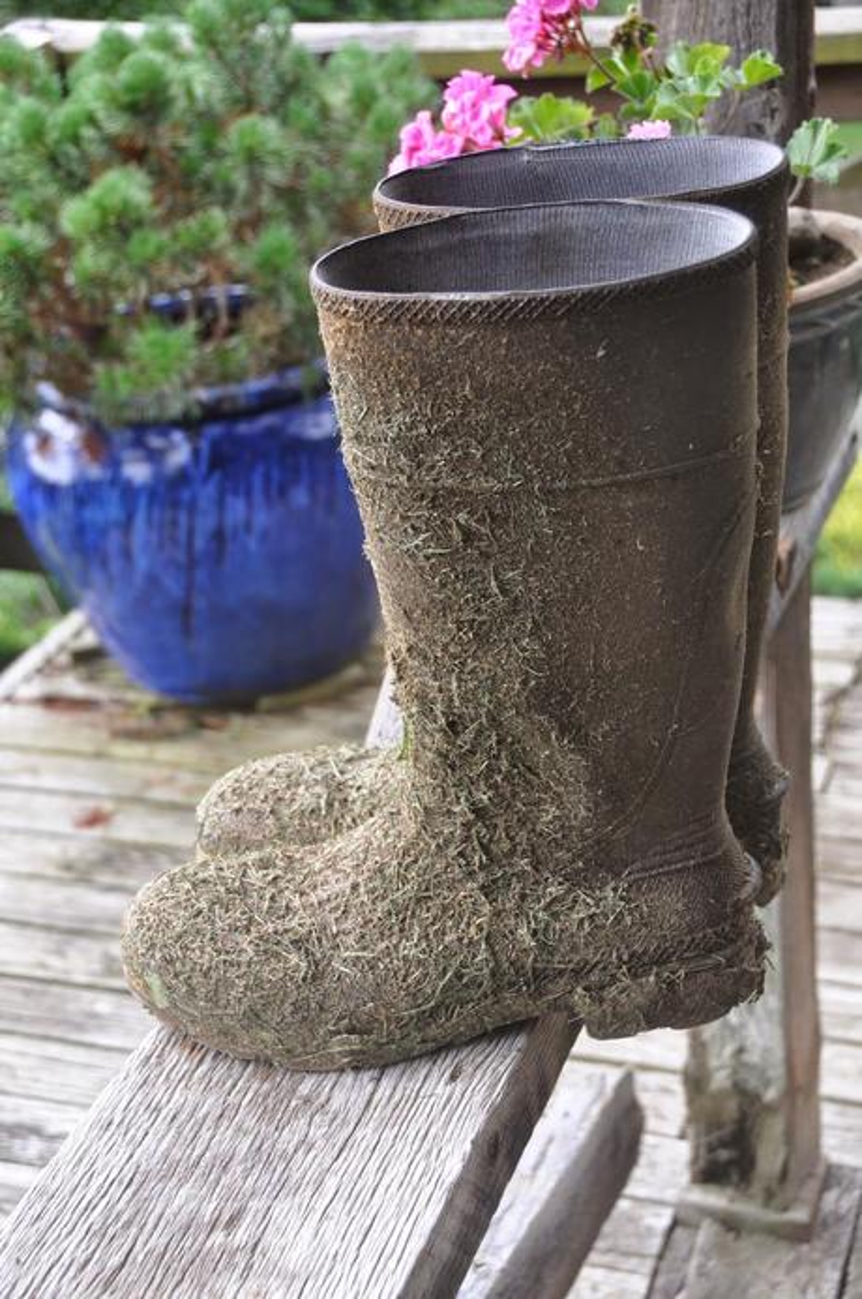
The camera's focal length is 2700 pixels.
Q1. how much behind the boot toe near column 216, row 958 is the wooden post near column 782, row 1024
(Unit: cm) Number only.
A1. 66.7

Q2. For this image, determine the depth of the boot shaft near column 555, row 497. (Unit: cm) Number only.
A2. 106.7

Q3. Does the gap between the lens and pixel column 660, row 358 exceed 210 centimeters? Answer yes or no.
A3. no

Q4. From this vantage point, how far off is the pair of rubber boots in cm? Number only.
A4. 109.2

Q5. Is the gap between the camera and pixel column 568, row 473 smaller than 200 centimeters? Answer yes or no.
A5. yes

Q6. Depth of pixel column 461, row 666 from the viewer in cm? Number only.
A6. 110.7

Q7. How far is the boot shaft near column 555, row 497 away from the boot toe near column 216, row 958 in cm? Number only.
A7. 25.2

Q8. How far is pixel column 707, row 477 from me, looking through this camera in cm? Number only.
A8. 108.9

